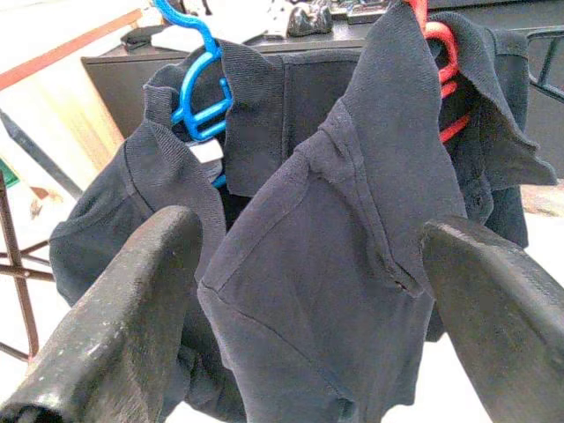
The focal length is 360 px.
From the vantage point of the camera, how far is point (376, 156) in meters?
0.200

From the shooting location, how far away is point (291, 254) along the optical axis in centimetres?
21.3

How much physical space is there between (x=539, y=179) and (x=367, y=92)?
158 mm

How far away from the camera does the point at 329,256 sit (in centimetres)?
22.9

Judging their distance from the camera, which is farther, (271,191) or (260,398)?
(260,398)

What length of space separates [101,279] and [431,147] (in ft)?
0.624

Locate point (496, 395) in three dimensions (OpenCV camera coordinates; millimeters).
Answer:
(43, 37, 72)

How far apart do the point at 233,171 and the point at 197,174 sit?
40 mm

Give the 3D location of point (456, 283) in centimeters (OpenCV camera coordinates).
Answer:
(4.1, 1.7, 8.5)

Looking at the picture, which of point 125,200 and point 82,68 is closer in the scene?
point 125,200

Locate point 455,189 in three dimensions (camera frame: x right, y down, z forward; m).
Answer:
(0.104, -0.013, 0.218)

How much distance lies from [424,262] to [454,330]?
0.068 ft

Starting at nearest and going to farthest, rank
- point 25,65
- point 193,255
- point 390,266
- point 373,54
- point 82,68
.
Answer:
1. point 193,255
2. point 373,54
3. point 390,266
4. point 25,65
5. point 82,68

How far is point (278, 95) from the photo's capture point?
0.253 meters

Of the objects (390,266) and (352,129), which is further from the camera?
(390,266)

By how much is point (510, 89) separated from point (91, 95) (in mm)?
1037

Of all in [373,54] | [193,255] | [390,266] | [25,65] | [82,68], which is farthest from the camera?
[82,68]

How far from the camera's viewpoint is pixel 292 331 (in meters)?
0.242

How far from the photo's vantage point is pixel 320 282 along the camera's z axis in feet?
0.781

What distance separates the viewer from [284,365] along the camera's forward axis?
25.2 centimetres

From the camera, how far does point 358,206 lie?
21.2cm

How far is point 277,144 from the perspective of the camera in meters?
0.265
